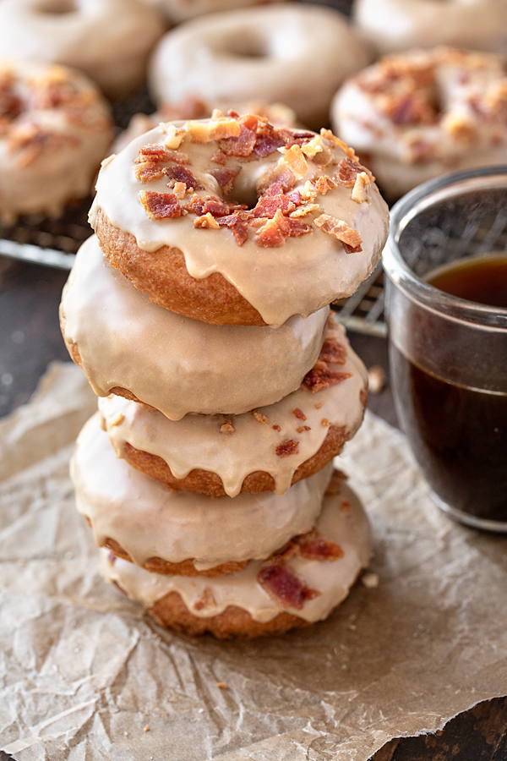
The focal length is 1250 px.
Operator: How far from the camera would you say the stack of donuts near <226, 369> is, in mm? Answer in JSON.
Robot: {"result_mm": 341}
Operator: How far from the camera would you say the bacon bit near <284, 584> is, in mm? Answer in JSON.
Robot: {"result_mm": 400}
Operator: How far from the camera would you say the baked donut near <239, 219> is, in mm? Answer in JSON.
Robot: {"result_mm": 325}
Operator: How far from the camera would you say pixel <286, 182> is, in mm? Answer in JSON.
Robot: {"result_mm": 341}
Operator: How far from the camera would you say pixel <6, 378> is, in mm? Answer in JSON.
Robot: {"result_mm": 516}
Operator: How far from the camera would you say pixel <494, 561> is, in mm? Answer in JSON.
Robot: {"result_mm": 433}
